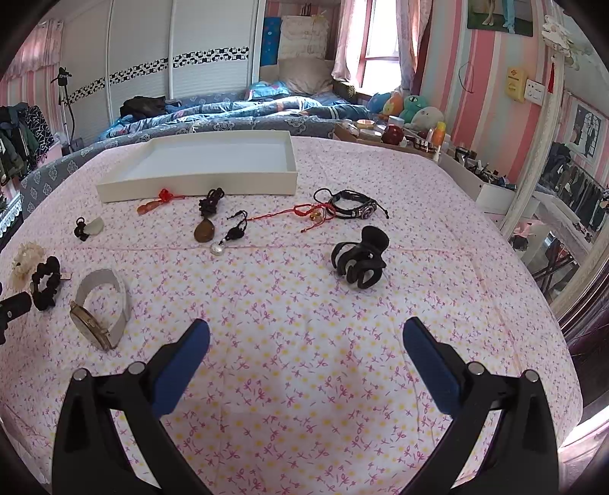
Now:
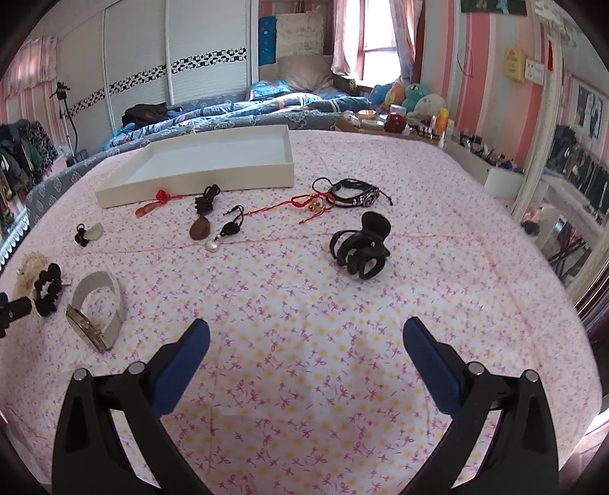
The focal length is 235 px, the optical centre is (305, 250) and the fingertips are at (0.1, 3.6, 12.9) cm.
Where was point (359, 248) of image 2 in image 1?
[359, 260]
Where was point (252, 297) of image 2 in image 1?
[258, 301]
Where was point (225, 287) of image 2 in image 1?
[231, 291]
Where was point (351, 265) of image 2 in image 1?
[352, 275]
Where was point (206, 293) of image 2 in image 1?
[212, 296]
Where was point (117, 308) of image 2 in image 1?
[122, 307]
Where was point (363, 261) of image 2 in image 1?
[363, 272]
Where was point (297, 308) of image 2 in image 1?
[300, 314]
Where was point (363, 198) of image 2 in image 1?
[361, 211]
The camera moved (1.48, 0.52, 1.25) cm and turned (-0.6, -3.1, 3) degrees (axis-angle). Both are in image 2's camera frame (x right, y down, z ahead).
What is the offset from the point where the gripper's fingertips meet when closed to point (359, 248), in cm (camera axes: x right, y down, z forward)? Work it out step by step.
In image 1: (359, 260)
Lens distortion: small
Without the rotation = (359, 260) rotated by (0.6, 3.1, -3) degrees = (373, 254)
Disparity in x = 373 - 359 = 14 px
Pixels from centre = 373 - 305 = 68 px
Depth = (focal length * move right - pixels from centre * move ahead) / disparity = (235 * 1.48 - 68 * 1.25) / 14 = (347.8 - 85) / 14 = 262.8 / 14 = 18.8 cm
Right of the camera = (x - centre x) * depth / focal length = (359 - 305) * 18.8 / 235 = 4.3 cm
Down from the camera = (y - centre y) * depth / focal length = (248 - 250) * 18.8 / 235 = -0.2 cm
Offset = (right, down, depth) - fingertips = (4.3, -0.2, 18.8) - (0.1, 3.6, 12.9) = (4.2, -3.8, 5.9) cm
Would the fingertips close on that exact spot? no
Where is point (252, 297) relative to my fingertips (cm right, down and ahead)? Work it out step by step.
In image 1: (258, 301)
Lens distortion: small
Without the rotation = (258, 301) rotated by (0.6, 3.1, -3) degrees = (274, 300)
Disparity in x = 274 - 252 = 22 px
Pixels from centre = 274 - 305 = -31 px
Depth = (focal length * move right - pixels from centre * move ahead) / disparity = (235 * 1.48 - (-31) * 1.25) / 22 = (347.8 - (-38.75)) / 22 = 386.55 / 22 = 17.6 cm
Right of the camera ≈ -4.1 cm
Down from the camera ≈ 3.6 cm
Offset = (right, down, depth) - fingertips = (-4.1, 3.6, 17.6) - (0.1, 3.6, 12.9) = (-4.2, 0.0, 4.7) cm
Would the fingertips close on that exact spot? no
